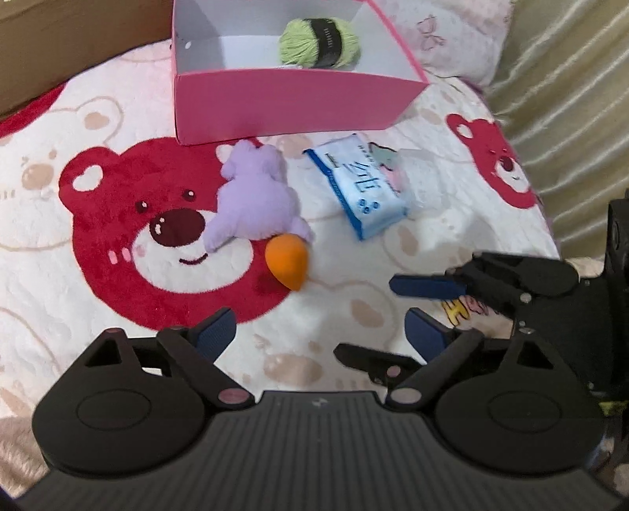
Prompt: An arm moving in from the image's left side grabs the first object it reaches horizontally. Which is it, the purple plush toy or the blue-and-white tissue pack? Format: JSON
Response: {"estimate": "the purple plush toy"}

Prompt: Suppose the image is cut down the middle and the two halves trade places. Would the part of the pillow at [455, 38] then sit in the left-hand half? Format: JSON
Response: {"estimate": "yes"}

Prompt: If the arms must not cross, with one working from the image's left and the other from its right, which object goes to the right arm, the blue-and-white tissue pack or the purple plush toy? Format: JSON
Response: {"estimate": "the blue-and-white tissue pack"}

